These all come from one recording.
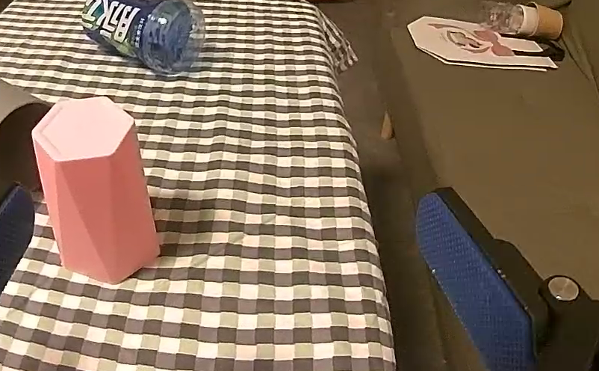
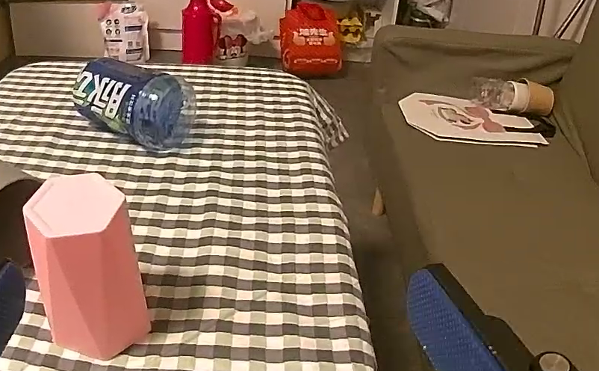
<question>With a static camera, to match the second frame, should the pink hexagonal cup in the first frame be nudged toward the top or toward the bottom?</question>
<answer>toward the bottom</answer>
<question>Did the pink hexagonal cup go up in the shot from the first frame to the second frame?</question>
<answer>no</answer>
